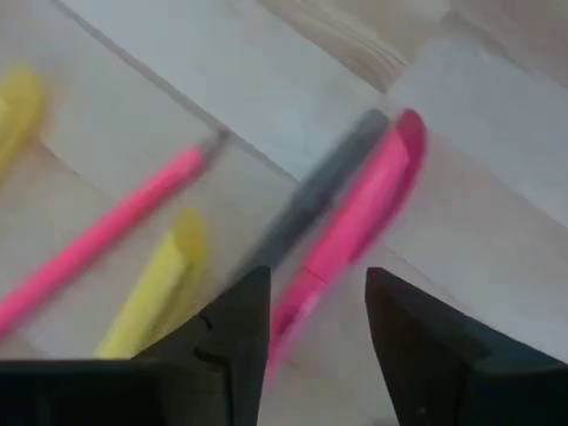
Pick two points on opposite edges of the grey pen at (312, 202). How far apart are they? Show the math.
True span ≈ 1.2 cm
Endpoints: (295, 189), (324, 212)
Apparent span = √((324 - 295)² + (212 - 189)²) = 37 px
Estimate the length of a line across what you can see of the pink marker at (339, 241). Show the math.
True span ≈ 1.6 cm
Endpoints: (322, 230), (360, 255)
Apparent span = √((360 - 322)² + (255 - 230)²) = 45 px
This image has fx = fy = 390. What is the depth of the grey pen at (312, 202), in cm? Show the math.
Depth = focal length × true span / apparent span = 390 × 1.2 / 37 = 12.6 cm
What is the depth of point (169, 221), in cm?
12.9
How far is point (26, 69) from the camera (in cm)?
13.4
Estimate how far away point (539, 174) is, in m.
0.135
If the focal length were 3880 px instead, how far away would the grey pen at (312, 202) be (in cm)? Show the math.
Depth = focal length × true span / apparent span = 3880 × 1.2 / 37 = 125.8 cm
